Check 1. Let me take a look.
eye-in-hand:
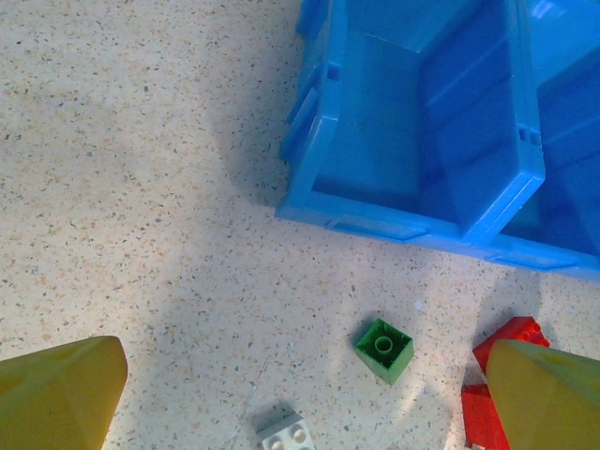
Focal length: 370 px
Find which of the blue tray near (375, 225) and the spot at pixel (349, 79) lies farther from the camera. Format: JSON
{"result": "spot at pixel (349, 79)"}
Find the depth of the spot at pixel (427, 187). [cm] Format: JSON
{"result_cm": 33.6}
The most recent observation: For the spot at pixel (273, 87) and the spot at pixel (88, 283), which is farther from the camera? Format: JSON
{"result": "spot at pixel (273, 87)"}
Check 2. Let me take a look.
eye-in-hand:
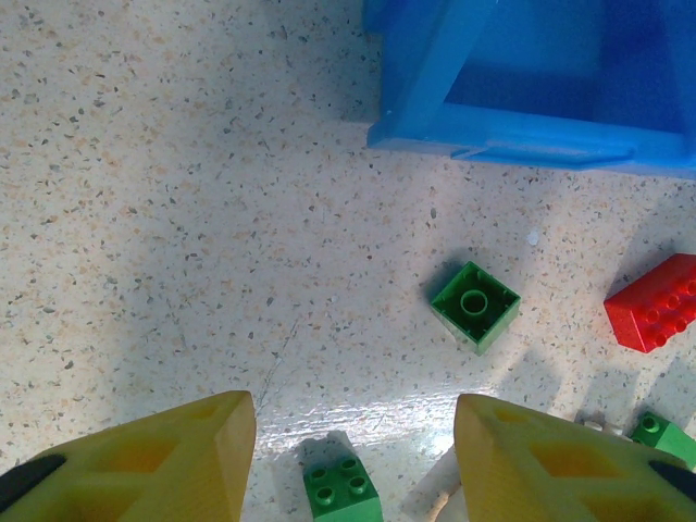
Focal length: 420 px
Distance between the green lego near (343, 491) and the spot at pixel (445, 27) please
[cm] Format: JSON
{"result_cm": 19.6}
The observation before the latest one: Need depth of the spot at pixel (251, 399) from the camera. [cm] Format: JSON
{"result_cm": 25.6}
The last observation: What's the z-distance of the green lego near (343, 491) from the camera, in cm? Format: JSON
{"result_cm": 20.1}
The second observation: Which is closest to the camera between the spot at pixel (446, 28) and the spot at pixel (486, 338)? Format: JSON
{"result": "spot at pixel (446, 28)"}
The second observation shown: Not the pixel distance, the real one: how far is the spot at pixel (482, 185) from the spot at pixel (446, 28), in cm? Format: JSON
{"result_cm": 12.2}
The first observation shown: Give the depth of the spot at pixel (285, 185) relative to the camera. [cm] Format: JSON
{"result_cm": 30.8}
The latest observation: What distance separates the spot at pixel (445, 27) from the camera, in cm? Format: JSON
{"result_cm": 11.6}
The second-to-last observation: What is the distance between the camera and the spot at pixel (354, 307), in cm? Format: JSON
{"result_cm": 29.8}
